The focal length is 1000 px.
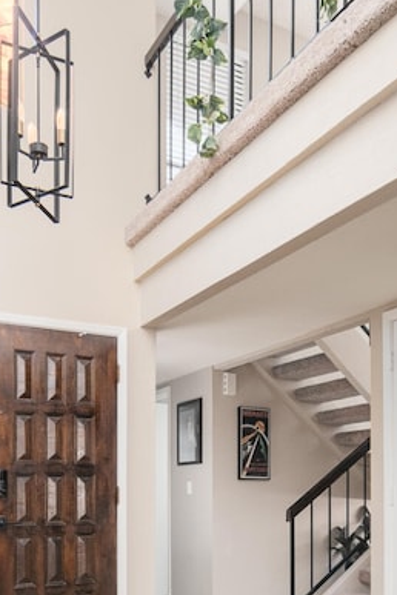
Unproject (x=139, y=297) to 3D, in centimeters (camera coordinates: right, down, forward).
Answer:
(-36, -1, 608)

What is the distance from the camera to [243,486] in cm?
829

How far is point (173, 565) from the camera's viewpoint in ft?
29.4

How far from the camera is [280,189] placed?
3.80m

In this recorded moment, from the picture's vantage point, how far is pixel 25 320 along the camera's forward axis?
18.9 ft

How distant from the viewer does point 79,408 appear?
5.88 meters

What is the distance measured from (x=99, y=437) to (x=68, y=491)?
347 millimetres

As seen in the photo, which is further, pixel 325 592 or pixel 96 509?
pixel 325 592

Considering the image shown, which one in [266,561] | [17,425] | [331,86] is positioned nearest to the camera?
[331,86]

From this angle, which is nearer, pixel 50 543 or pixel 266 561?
pixel 50 543

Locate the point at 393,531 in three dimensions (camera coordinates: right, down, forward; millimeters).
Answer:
(1026, 1211, 5499)

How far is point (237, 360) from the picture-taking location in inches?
305

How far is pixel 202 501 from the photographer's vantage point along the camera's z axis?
8368 millimetres

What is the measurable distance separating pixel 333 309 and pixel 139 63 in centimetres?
204

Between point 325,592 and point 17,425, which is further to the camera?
point 325,592

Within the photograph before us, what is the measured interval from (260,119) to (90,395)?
2.62 metres

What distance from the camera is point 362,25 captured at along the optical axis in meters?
2.94

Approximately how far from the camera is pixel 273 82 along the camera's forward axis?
3636mm

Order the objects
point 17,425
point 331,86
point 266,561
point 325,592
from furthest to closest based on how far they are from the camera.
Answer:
point 266,561, point 325,592, point 17,425, point 331,86

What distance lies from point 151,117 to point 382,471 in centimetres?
259

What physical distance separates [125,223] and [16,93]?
8.11ft

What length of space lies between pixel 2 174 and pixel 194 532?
396cm

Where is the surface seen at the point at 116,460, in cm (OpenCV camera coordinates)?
(-48, 93, 600)
